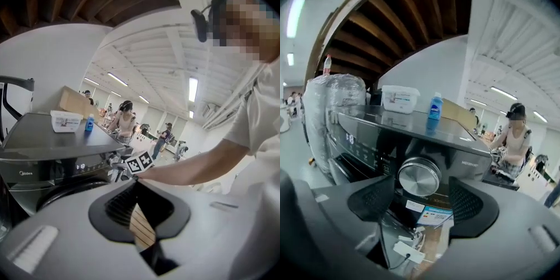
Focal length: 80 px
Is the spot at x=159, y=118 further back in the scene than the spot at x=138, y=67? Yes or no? Yes.
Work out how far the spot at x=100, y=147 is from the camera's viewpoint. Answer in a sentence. From the lens, the spot at x=100, y=147 is about 39.0 centimetres away.
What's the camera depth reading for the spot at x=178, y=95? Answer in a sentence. From the viewpoint of this photo, the spot at x=178, y=95 is 308.9 centimetres away.
